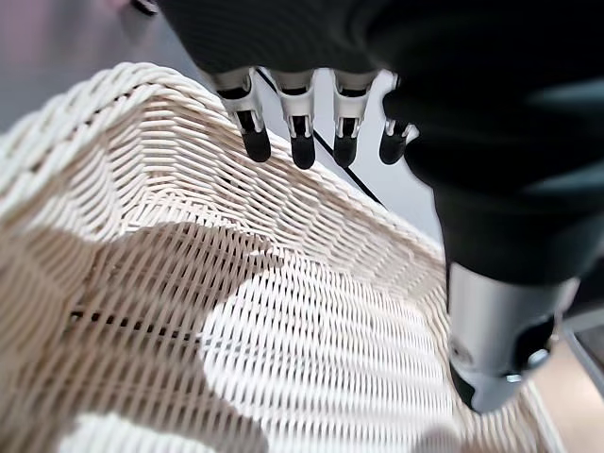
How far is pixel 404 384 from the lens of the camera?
254 millimetres

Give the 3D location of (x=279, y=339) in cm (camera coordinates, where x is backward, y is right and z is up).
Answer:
(-21.0, -2.1, -6.8)

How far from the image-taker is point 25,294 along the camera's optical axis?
0.124 meters

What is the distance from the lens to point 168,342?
0.169 meters

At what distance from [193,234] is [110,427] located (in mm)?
119

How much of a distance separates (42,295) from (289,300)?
0.145 m

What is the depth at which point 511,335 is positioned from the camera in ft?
0.217

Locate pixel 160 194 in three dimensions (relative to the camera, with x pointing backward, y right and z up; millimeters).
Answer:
(-207, -103, 34)

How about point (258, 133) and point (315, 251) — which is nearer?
point (258, 133)

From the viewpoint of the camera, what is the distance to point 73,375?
0.139 meters

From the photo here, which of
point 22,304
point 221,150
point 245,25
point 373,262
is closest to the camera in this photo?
point 245,25

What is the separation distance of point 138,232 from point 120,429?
0.109m

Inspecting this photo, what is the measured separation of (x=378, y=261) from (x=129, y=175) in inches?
8.22

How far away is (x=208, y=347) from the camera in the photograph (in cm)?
18.0

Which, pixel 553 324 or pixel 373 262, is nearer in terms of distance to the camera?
pixel 553 324

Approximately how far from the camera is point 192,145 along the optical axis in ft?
0.646

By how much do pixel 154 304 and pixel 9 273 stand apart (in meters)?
0.072

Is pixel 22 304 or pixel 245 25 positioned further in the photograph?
pixel 22 304

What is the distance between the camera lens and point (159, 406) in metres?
0.151

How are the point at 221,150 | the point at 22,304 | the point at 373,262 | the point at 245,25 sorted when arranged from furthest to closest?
the point at 373,262 → the point at 221,150 → the point at 22,304 → the point at 245,25

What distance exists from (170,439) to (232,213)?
149 mm

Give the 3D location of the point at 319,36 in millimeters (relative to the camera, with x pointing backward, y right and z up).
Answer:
(-62, 2, 44)

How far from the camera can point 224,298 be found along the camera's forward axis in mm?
202
